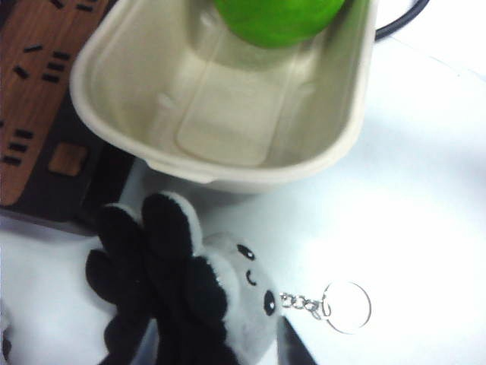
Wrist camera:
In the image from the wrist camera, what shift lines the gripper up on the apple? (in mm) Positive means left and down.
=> (-17, -65)
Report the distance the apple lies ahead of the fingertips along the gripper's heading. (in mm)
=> 130
